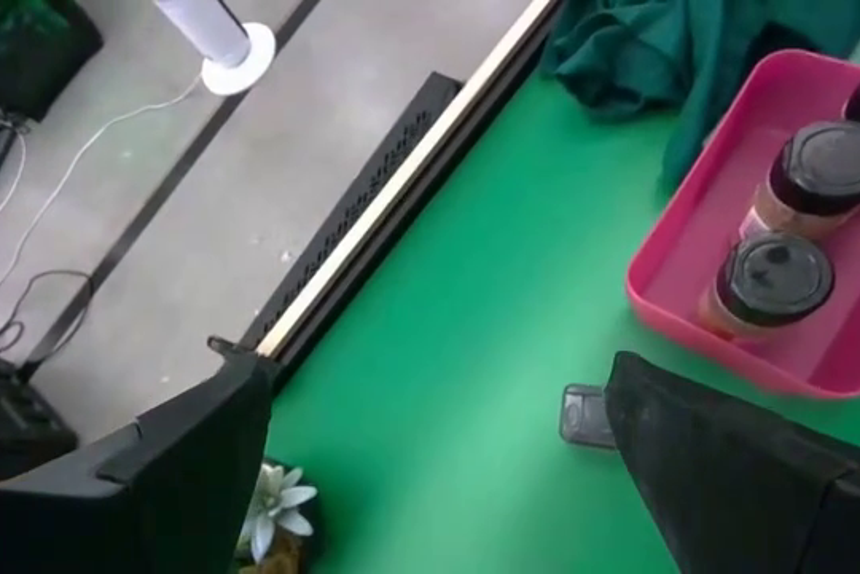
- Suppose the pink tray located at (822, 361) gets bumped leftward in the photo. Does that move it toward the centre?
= yes
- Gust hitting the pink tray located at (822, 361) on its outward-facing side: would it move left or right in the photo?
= left
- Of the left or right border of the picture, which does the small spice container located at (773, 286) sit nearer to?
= right
